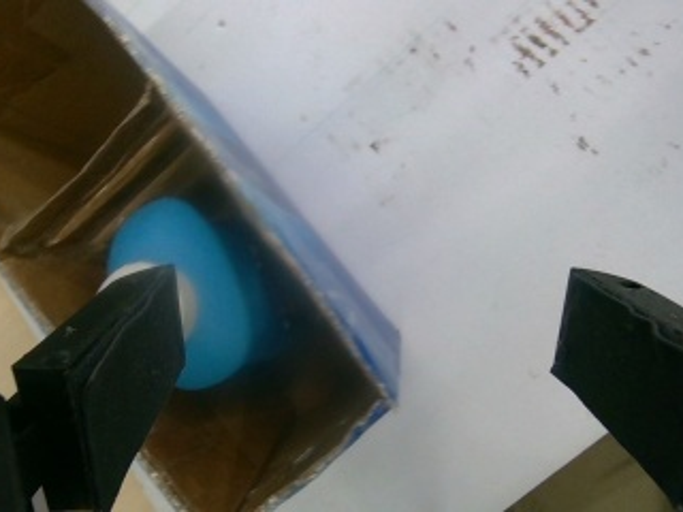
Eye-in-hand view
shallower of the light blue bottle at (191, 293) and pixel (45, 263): light blue bottle at (191, 293)
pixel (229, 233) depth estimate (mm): 201
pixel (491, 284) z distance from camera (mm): 331
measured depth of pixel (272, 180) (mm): 333
